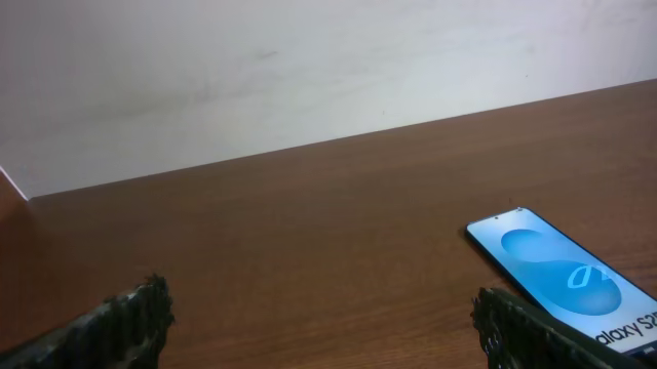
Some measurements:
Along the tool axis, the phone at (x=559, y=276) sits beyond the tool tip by 5.8 inches.
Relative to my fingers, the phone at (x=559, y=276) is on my right.
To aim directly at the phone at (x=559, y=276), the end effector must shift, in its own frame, down.
